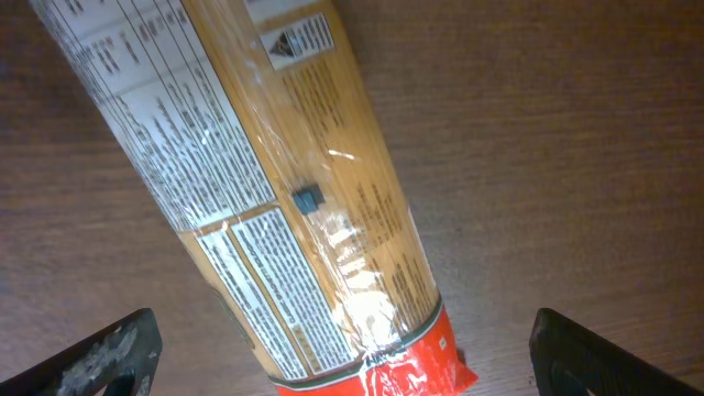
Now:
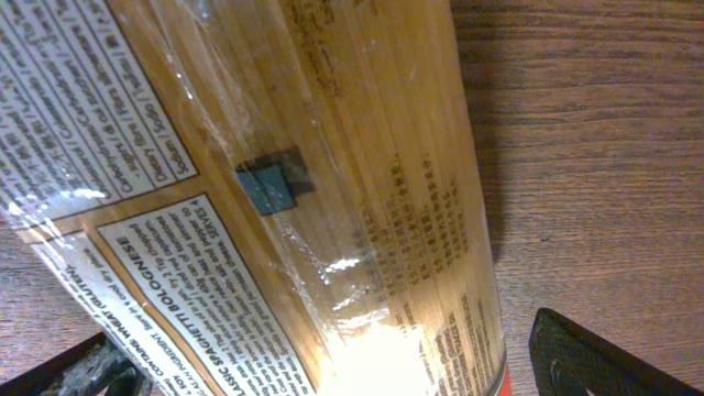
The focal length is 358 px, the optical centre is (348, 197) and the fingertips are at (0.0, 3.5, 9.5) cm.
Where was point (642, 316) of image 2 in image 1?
[534, 277]
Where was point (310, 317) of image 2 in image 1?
[326, 266]
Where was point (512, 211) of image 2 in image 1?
[434, 212]
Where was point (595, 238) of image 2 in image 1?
[489, 226]
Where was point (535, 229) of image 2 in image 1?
[450, 223]
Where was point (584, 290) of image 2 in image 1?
[491, 262]
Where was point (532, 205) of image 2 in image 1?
[445, 208]
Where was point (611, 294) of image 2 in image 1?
[508, 263]
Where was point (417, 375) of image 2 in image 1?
[385, 301]
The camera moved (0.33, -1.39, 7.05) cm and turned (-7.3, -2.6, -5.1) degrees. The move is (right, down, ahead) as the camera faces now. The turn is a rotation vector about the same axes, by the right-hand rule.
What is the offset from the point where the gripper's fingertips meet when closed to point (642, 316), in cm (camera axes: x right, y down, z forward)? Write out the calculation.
Same point in image 1: (534, 277)
Lens distortion: small
With the camera's turn undone = (534, 277) rotated by (7.3, 2.6, 5.1) degrees = (545, 248)
Parallax in x = 545 - 642 = -97 px
Pixels from centre = 545 - 348 = 197 px
Depth = (focal length * move right - pixels from centre * move ahead) / parallax = (358 * 0.33 - 197 * 7.05) / (-97) = (118.14 - 1388.85) / (-97) = -1270.71 / (-97) = 13.1 cm
Right of the camera = (x - centre x) * depth / focal length = (642 - 348) * 13.1 / 358 = 10.8 cm
Down from the camera = (y - centre y) * depth / focal length = (316 - 197) * 13.1 / 358 = 4.4 cm
Offset = (right, down, depth) - fingertips = (10.8, 4.4, 13.1) - (0.0, 3.5, 9.5) = (10.8, 0.9, 3.6) cm
Between the fingers? no
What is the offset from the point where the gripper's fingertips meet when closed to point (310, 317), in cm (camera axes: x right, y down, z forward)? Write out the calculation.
Same point in image 1: (326, 266)
Lens distortion: small
With the camera's turn undone = (326, 266) rotated by (7.3, 2.6, 5.1) degrees = (339, 218)
Parallax in y = 218 - 317 = -99 px
Pixels from centre = 218 - 197 = 21 px
Depth = (focal length * move down - pixels from centre * move ahead) / parallax = (358 * (-1.39) - 21 * 7.05) / (-99) = (-497.62 - 148.05) / (-99) = -645.67 / (-99) = 6.5 cm
Right of the camera = (x - centre x) * depth / focal length = (310 - 348) * 6.5 / 358 = -0.7 cm
Down from the camera = (y - centre y) * depth / focal length = (317 - 197) * 6.5 / 358 = 2.2 cm
Offset = (right, down, depth) - fingertips = (-0.7, 2.2, 6.5) - (0.0, 3.5, 9.5) = (-0.7, -1.3, -3.0) cm
Between the fingers? no
